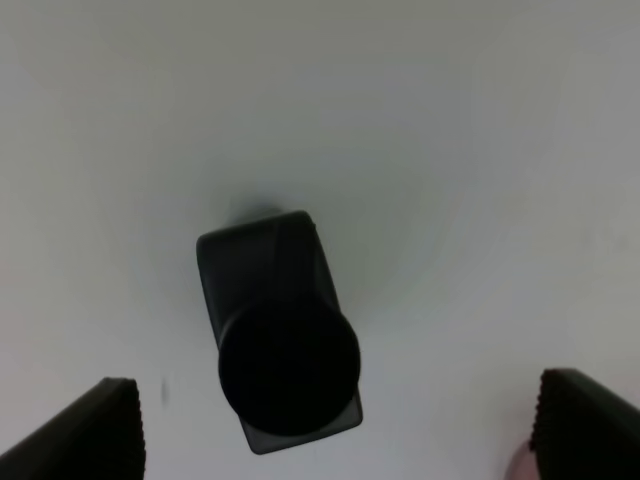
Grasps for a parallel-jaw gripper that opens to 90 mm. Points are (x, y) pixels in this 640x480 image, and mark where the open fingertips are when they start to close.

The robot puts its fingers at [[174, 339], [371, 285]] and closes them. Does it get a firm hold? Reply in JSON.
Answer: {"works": true}

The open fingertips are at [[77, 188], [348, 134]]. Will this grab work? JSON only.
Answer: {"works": false, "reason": "misses"}

